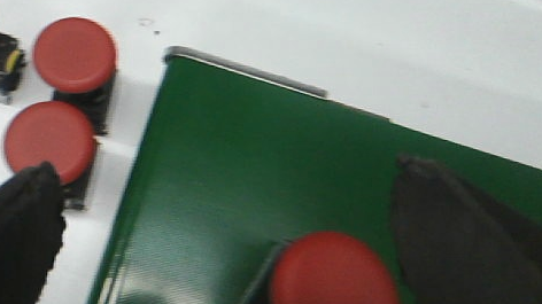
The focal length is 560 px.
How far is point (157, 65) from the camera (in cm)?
34.0
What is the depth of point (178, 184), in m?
0.248
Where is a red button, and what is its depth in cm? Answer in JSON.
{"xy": [333, 289], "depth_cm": 16.1}
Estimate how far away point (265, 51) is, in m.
0.353
